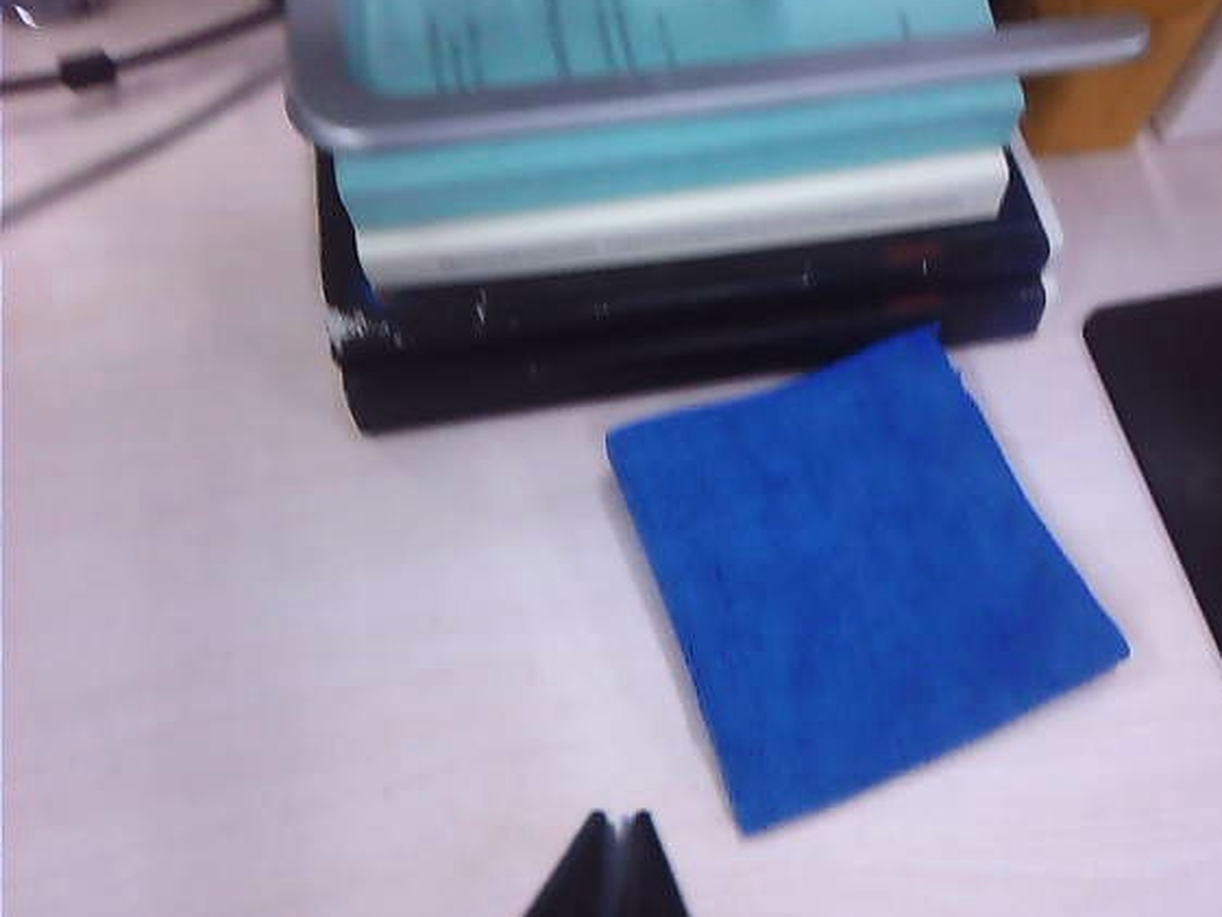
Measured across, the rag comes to 15.1 centimetres.
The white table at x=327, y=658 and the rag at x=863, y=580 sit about 20.3 centimetres from each other.
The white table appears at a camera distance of 37.0 centimetres.
